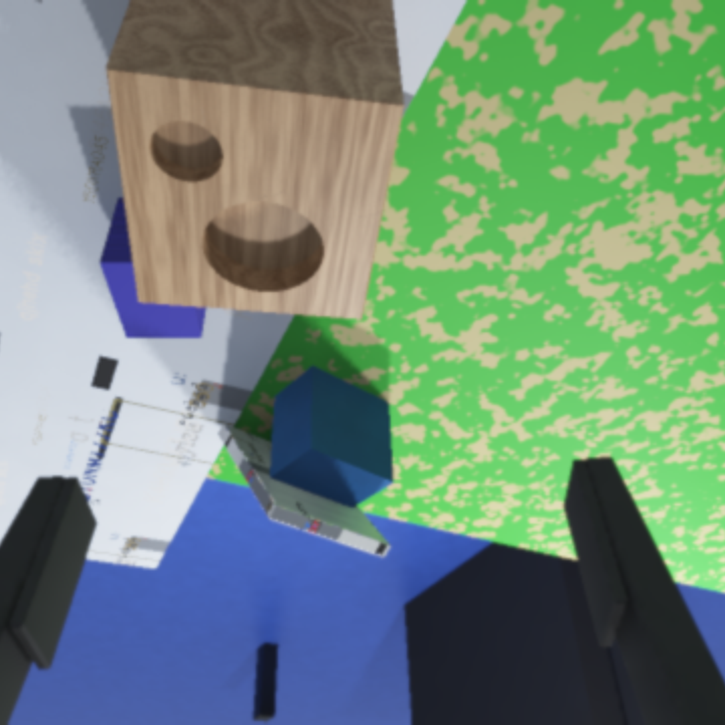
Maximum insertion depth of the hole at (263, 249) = 0.4 in
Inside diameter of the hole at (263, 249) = 1.4 in
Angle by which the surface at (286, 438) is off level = 90 degrees
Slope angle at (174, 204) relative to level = 0 degrees
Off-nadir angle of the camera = 51 degrees
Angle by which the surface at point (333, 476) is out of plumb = 90 degrees
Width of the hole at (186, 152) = 0.8 in
